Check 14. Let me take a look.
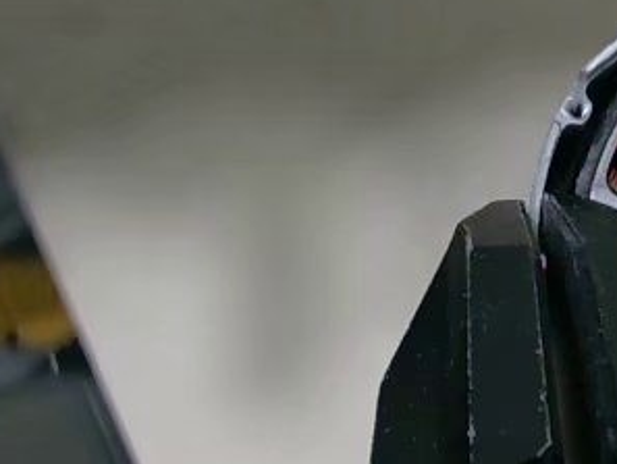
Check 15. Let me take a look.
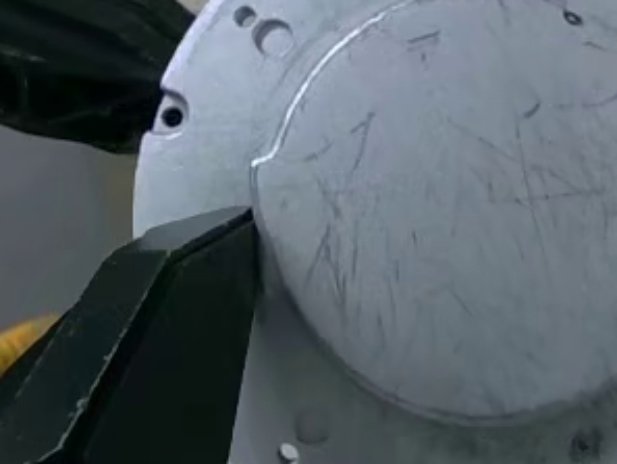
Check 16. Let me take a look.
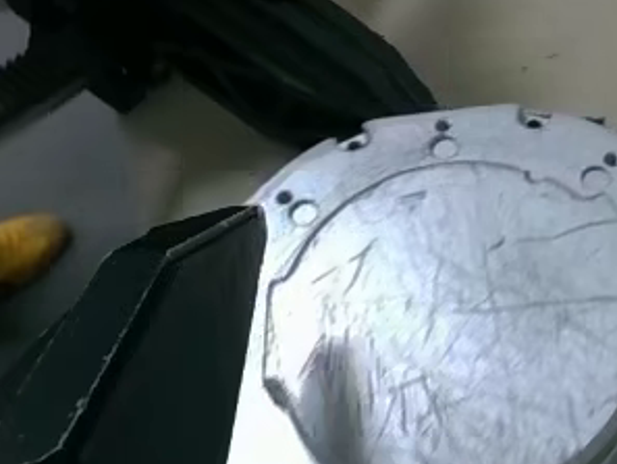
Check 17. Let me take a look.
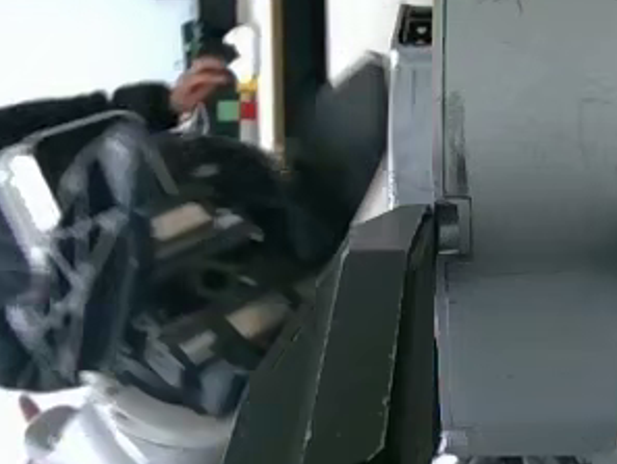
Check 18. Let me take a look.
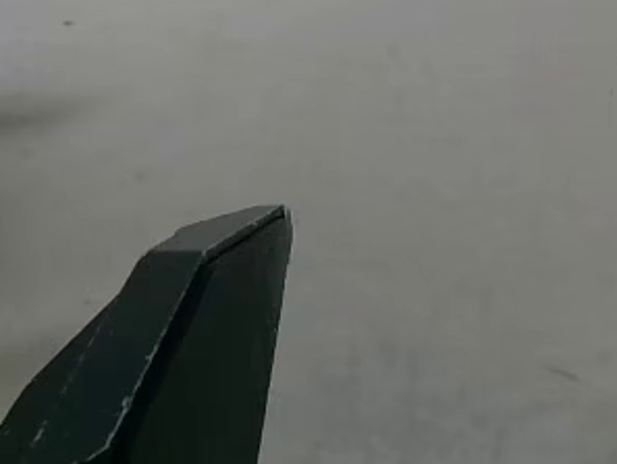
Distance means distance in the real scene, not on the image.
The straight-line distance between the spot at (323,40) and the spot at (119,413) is 19.5 centimetres.
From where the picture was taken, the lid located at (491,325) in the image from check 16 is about 11.8 centimetres away.
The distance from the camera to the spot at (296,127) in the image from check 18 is 22.2 centimetres.
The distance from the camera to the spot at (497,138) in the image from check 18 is 20.9 centimetres.
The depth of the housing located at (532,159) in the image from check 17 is 9.1 centimetres.
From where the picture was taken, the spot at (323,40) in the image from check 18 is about 24.6 centimetres away.
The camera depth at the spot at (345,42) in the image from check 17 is 59.3 centimetres.
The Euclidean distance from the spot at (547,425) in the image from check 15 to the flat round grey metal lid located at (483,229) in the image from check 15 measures 2.5 centimetres.
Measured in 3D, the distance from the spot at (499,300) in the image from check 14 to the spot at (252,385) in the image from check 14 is 7.9 centimetres.
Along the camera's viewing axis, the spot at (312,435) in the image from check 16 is 11.3 centimetres out.
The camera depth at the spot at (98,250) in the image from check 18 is 20.2 centimetres.
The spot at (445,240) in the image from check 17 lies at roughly 9.6 centimetres from the camera.
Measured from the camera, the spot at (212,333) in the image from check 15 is 8.6 centimetres away.
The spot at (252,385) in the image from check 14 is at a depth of 14.5 centimetres.
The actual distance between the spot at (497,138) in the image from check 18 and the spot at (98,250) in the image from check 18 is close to 10.2 centimetres.
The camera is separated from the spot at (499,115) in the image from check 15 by 9.4 centimetres.
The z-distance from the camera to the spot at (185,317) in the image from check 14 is 15.1 centimetres.
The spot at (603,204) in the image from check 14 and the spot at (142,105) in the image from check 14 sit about 9.9 centimetres from each other.
